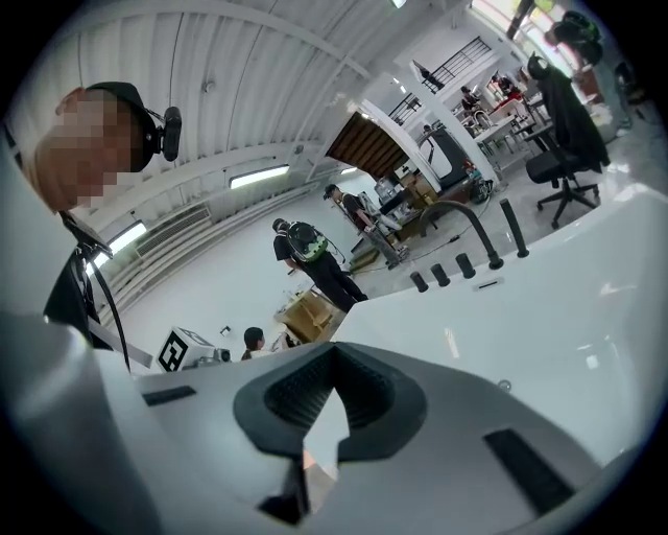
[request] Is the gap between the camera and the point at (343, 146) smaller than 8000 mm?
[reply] yep
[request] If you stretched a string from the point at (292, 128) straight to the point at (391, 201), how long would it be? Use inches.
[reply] Around 77.0 in.
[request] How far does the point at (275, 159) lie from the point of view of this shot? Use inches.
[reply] 92.2 in or so.
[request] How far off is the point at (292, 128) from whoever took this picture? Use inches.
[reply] Approximately 77.4 in.
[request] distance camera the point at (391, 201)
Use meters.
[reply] The point at (391, 201) sits about 2.306 m away.
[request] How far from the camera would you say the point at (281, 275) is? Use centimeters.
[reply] 303.9 cm or so.
